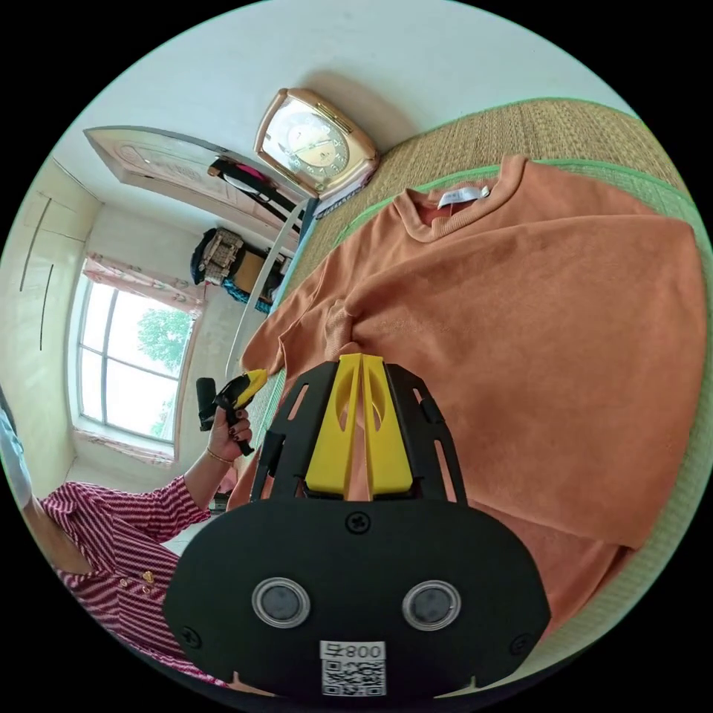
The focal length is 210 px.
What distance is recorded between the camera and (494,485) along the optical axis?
10.9 centimetres

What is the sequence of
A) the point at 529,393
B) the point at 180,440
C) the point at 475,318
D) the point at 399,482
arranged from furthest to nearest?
1. the point at 180,440
2. the point at 475,318
3. the point at 529,393
4. the point at 399,482

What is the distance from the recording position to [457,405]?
14.8cm

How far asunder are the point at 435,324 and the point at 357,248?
8.76 inches

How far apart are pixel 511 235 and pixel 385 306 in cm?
13.8

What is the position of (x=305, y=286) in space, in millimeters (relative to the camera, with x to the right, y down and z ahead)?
(-102, -168, 414)

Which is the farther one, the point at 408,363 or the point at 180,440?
the point at 180,440

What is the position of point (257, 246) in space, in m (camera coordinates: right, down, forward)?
(-0.836, -1.033, 1.508)

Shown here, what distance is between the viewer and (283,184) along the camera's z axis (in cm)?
60.7

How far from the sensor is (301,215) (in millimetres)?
723

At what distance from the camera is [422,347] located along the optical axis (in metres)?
0.18

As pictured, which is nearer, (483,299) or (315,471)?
(315,471)

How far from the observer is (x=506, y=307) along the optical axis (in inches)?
5.13

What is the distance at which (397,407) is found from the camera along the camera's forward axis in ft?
0.28

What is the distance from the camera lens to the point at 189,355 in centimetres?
189.8

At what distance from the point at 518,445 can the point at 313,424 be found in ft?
0.43

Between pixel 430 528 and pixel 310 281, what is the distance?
1.437 ft

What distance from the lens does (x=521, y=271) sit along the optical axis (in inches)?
4.69

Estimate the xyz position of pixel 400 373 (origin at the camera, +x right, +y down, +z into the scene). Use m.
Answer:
(0.024, 0.004, 0.105)

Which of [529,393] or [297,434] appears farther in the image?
[529,393]

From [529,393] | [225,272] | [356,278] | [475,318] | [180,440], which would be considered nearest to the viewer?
[529,393]

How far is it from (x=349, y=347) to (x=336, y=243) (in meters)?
0.34

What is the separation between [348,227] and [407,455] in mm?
494
